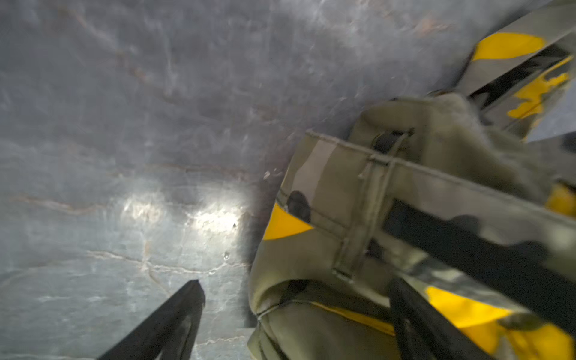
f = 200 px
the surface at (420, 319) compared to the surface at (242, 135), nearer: the surface at (420, 319)
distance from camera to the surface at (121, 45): 10 centimeters
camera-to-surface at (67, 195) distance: 11 centimeters
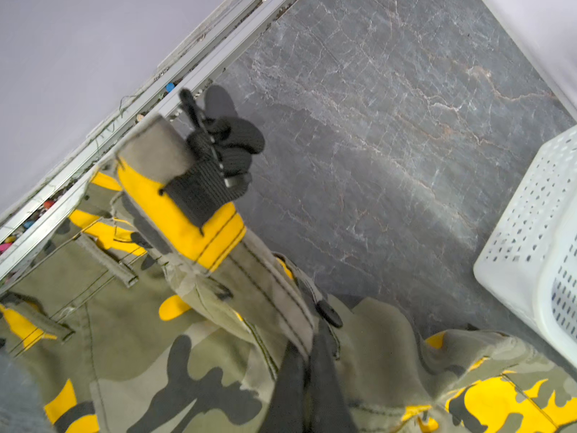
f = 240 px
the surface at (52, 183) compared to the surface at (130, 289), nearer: the surface at (130, 289)
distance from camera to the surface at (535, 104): 30 centimeters
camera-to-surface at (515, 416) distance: 27 centimeters
